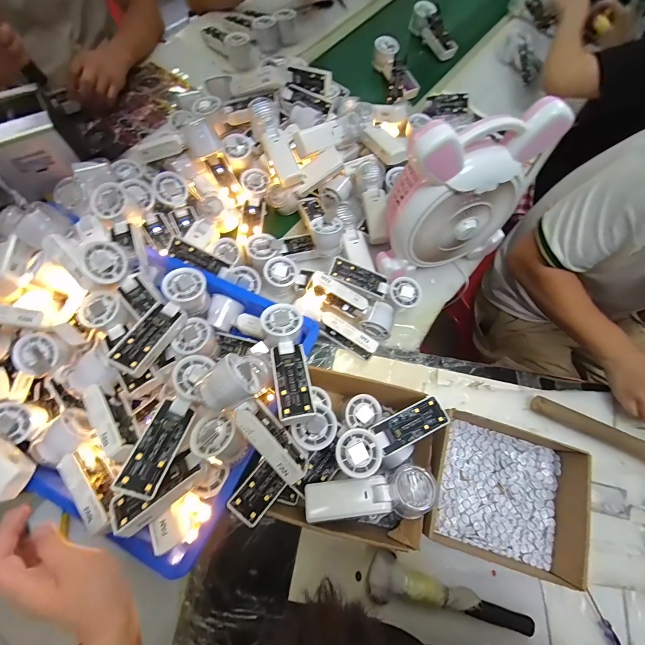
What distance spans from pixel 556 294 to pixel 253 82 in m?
0.723

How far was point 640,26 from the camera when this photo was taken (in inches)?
39.61

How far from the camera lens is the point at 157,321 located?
438 millimetres

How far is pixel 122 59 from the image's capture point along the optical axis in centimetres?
72.6

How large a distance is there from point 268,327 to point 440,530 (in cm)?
39.0

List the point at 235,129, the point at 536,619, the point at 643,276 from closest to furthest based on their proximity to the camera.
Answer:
the point at 536,619
the point at 643,276
the point at 235,129

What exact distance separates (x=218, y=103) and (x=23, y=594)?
30.49 inches

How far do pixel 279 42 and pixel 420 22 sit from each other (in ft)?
1.406

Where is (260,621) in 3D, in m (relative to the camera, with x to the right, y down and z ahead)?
(-0.084, 0.409, 0.412)

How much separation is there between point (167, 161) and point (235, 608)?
763 mm

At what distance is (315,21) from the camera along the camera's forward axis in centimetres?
94.6

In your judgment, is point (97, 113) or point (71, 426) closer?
point (71, 426)

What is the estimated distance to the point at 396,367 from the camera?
0.535 metres

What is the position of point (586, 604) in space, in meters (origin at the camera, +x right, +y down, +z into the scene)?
(0.392, 0.419, 0.436)

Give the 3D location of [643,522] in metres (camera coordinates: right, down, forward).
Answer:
(0.510, 0.317, 0.467)

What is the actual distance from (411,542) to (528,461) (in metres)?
0.234

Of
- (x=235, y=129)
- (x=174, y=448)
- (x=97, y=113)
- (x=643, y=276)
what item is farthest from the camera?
(x=97, y=113)

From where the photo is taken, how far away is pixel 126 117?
746 millimetres

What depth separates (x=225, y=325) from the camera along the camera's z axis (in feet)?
1.680

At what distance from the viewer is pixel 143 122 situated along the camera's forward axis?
0.744 m

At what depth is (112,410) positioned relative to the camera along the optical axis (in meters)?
0.399

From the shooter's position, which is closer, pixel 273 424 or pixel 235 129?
pixel 273 424

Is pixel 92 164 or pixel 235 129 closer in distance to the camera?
pixel 92 164
